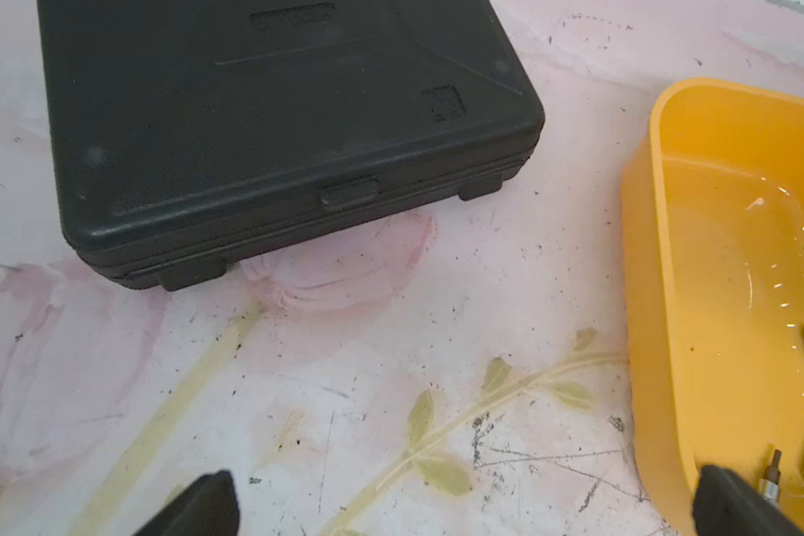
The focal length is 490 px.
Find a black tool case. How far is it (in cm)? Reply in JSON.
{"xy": [288, 85], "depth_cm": 23.8}
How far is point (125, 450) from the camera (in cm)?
22.0
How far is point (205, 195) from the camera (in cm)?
20.9
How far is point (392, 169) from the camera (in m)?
0.237
